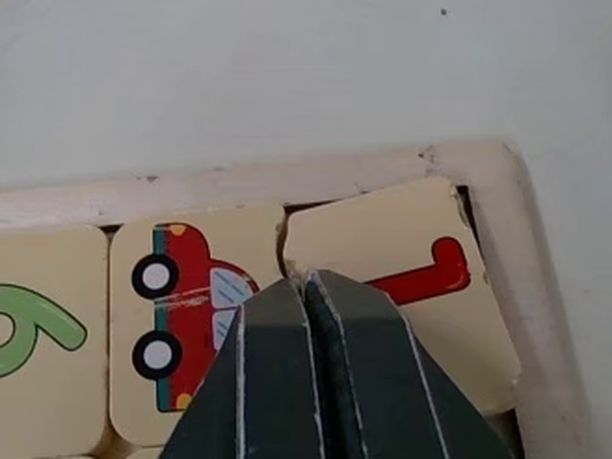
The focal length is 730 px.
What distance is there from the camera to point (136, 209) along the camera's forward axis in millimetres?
114

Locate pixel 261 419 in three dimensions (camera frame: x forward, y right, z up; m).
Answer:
(0.066, -0.004, -0.017)

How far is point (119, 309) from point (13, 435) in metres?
0.023

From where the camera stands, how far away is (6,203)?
0.378ft

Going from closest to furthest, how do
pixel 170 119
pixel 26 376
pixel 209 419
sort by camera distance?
pixel 209 419 → pixel 26 376 → pixel 170 119

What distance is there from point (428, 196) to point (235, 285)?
0.105ft

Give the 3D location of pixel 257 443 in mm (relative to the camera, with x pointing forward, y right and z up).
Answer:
(63, -4, -19)

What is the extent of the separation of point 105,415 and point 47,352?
0.013 meters

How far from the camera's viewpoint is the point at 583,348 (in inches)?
4.14

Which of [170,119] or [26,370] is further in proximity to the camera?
[170,119]

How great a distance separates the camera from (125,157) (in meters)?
0.120

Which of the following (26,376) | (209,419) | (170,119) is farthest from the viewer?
(170,119)

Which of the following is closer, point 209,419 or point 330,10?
point 209,419

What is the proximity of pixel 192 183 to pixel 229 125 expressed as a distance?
0.013 metres

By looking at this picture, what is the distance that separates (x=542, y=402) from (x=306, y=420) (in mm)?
47

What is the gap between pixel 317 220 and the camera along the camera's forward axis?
0.111 metres

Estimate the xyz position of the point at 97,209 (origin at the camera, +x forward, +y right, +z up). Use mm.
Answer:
(114, -33, 3)

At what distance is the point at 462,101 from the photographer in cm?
12.3

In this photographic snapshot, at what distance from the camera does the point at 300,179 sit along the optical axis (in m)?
0.116

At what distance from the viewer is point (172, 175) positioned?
11.6cm

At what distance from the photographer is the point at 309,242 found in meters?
0.109

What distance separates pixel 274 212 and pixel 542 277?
0.040 meters

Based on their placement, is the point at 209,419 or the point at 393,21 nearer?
the point at 209,419
